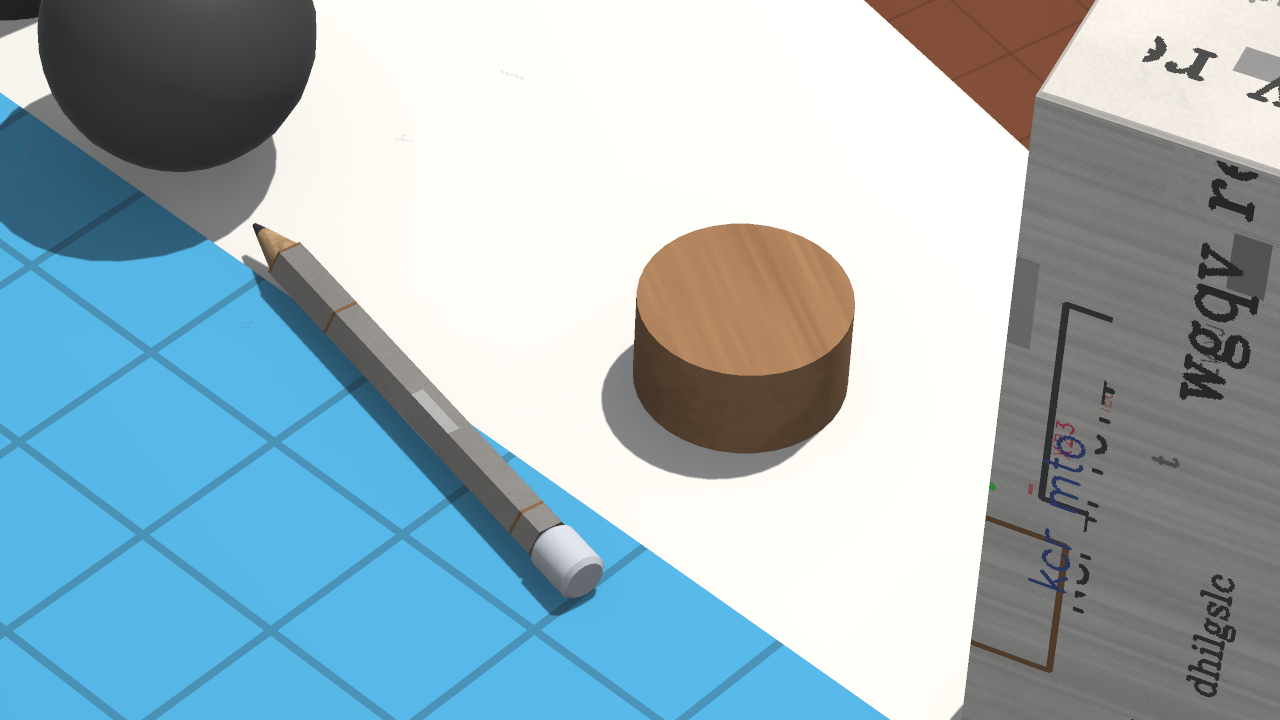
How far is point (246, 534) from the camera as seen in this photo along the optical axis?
100.7 cm

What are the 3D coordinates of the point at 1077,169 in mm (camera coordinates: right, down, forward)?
(71, -31, 854)

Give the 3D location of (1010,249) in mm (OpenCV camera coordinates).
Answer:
(76, -23, 1074)

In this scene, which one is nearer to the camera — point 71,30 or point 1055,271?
point 1055,271

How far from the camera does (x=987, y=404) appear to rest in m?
1.041

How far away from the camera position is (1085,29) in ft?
2.815

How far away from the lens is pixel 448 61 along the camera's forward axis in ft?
3.637

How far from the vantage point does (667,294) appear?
1.029 metres

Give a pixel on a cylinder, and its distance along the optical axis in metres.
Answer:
[743,338], 1.021 metres

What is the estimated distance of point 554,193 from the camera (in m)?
1.081

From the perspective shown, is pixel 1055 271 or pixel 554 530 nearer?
pixel 1055 271

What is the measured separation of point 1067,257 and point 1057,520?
0.061 m

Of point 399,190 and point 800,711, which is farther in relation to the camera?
point 399,190

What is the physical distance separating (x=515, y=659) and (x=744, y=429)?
0.237ft

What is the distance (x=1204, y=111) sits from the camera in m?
0.845

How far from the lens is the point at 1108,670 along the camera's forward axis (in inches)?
36.57

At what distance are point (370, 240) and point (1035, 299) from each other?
0.746ft

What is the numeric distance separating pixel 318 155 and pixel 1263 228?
11.62 inches
